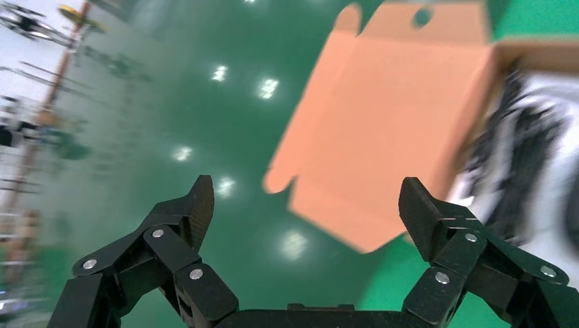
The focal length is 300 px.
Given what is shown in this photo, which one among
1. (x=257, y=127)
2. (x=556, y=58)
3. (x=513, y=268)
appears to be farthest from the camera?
(x=257, y=127)

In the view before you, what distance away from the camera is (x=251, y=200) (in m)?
0.506

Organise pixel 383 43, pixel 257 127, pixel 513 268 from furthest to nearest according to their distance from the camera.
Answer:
pixel 257 127 > pixel 383 43 > pixel 513 268

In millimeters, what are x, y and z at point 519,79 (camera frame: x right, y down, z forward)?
(250, -96, 321)

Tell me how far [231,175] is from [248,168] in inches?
1.64

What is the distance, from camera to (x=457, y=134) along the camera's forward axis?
0.327 m

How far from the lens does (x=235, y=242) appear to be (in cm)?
50.9

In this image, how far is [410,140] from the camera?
0.348m

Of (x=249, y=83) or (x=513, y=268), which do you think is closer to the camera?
(x=513, y=268)

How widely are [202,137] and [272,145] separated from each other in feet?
0.700

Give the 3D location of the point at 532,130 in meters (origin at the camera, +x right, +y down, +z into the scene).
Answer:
(0.251, -0.039, 0.305)

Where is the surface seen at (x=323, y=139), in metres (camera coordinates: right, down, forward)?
(0.048, -0.041, 0.430)

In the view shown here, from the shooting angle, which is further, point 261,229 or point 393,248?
point 261,229

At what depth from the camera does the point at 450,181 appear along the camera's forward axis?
342 millimetres

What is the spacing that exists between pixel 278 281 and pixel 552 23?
457 millimetres

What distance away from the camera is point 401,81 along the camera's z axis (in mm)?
371

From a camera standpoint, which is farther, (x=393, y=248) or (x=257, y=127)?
(x=257, y=127)

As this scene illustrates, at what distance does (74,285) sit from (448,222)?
0.128 meters

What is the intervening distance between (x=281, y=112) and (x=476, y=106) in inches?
11.34

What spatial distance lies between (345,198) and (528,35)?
0.276 m

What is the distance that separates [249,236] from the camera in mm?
492

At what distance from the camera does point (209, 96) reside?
0.664m

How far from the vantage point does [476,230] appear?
0.110m
